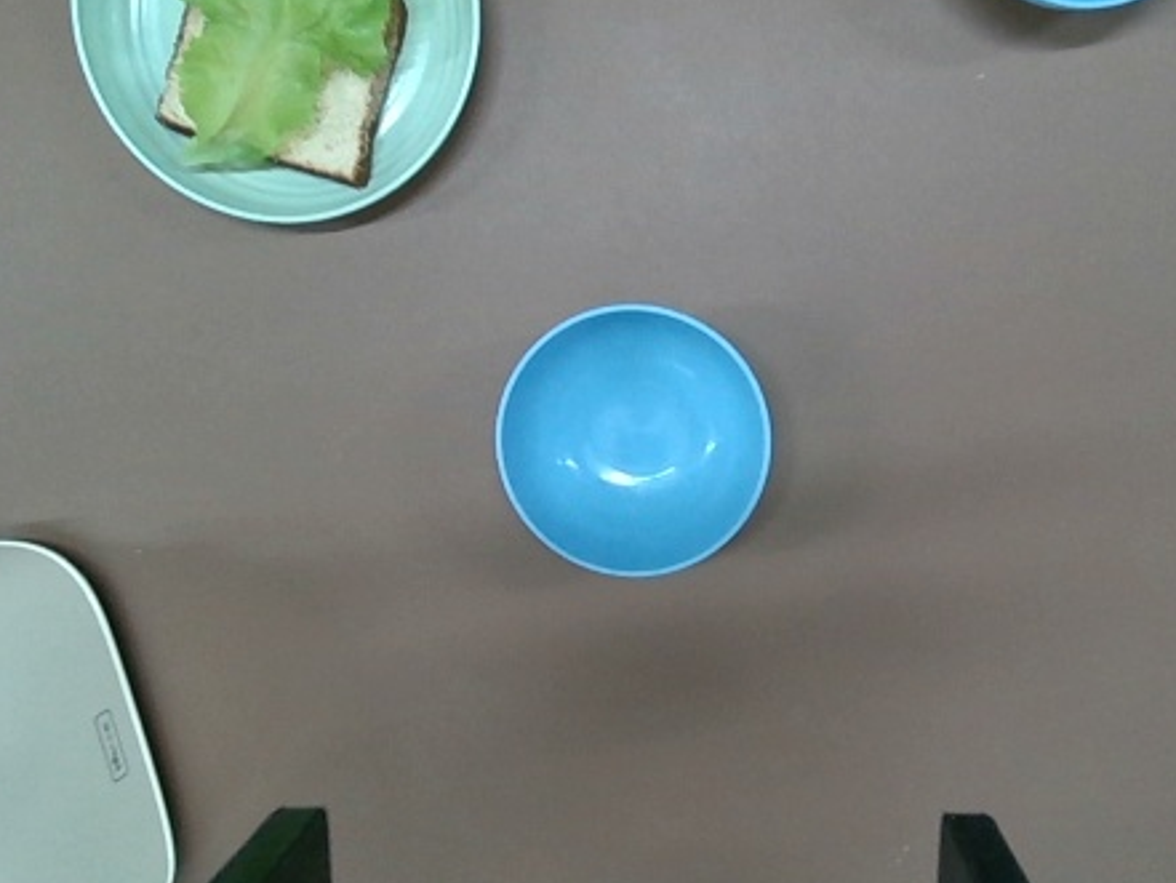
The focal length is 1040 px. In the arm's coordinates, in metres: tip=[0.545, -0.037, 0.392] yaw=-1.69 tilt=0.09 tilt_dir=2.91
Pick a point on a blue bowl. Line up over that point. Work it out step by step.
Blue bowl: at (633, 433)
Where the gripper would land: (692, 430)
Gap right in the picture: about -0.031 m
Gap up in the picture: about -0.002 m
Picture right, in the arm's axes = (cos(yaw), sin(yaw)) = (cos(-1.69), sin(-1.69)) = (-0.119, -0.993)
Picture up, in the arm's axes = (-sin(yaw), cos(yaw)) = (0.993, -0.119)
Move = gap right * picture right + gap up * picture up = -0.031 * (-0.119, -0.993) + (-0.002) * (0.993, -0.119) = (0.002, 0.031) m
Goal = tip + move = (0.545, -0.037) + (0.002, 0.031) = (0.547, -0.006) m
Distance to move = sqrt(0.002^2 + 0.031^2) = 0.031 m
Lined up to begin with (within 0.02 m)? 0.031 >= 0.02, so no
